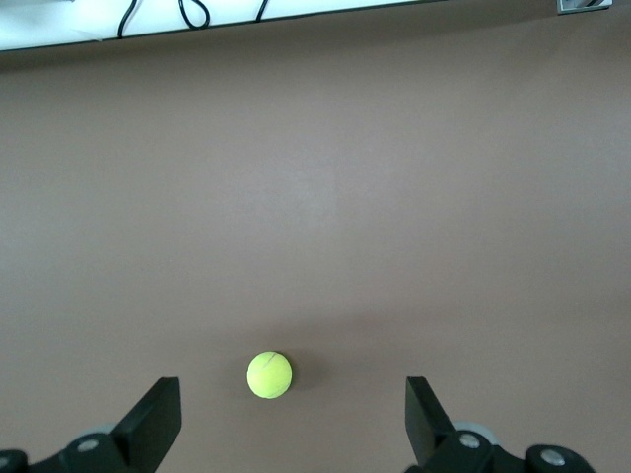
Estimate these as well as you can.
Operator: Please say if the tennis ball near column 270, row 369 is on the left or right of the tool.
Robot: The tennis ball near column 270, row 369? left.
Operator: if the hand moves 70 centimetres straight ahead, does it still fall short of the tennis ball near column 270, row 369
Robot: nope
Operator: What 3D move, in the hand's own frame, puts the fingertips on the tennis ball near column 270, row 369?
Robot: Shift 6.0 centimetres left, 15.8 centimetres down and 37.8 centimetres forward.
